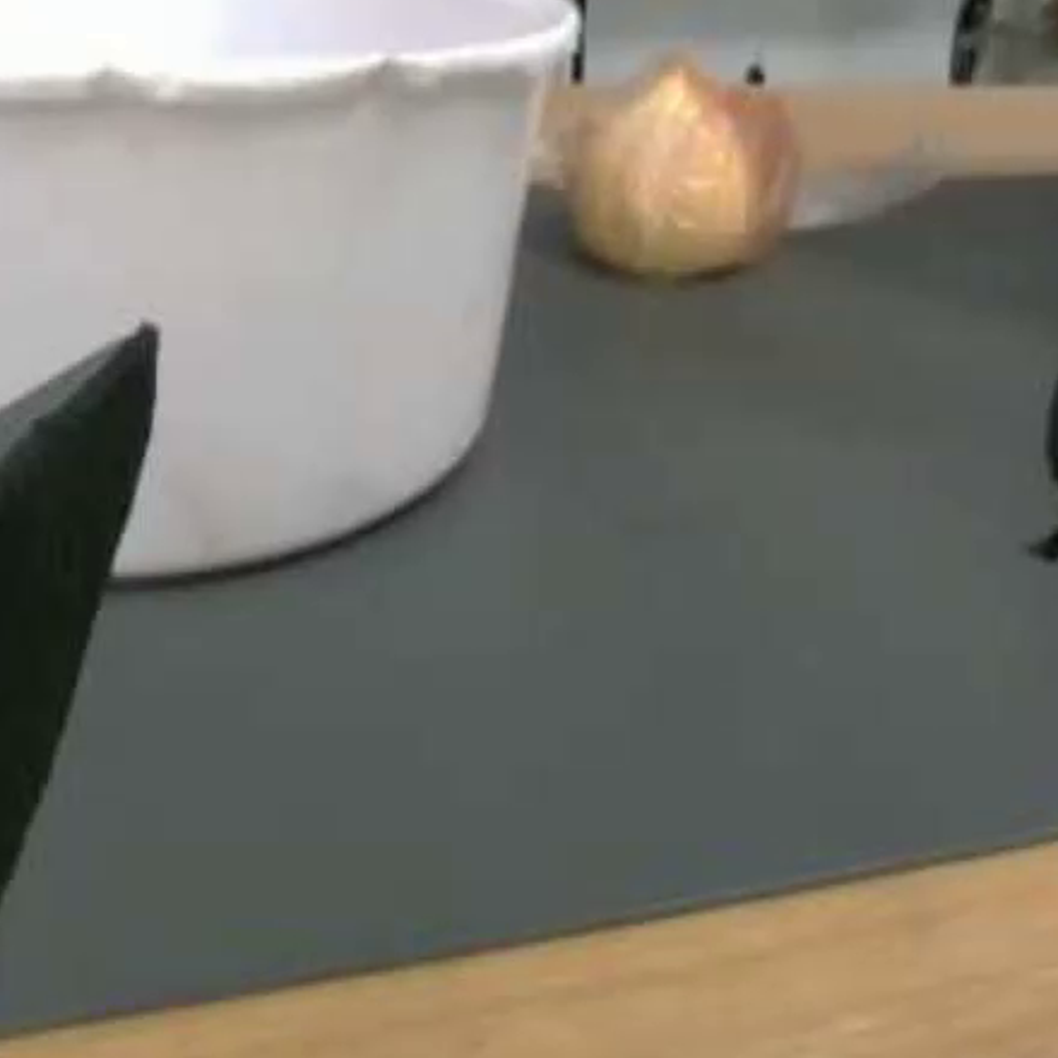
nearer of the bowl at (123, 234) and the wad at (681, 171): bowl
the wad at (681, 171) len (centimetres): 9.8
line length the bowl at (123, 234) to the wad at (681, 171) (centimetres): 26.1
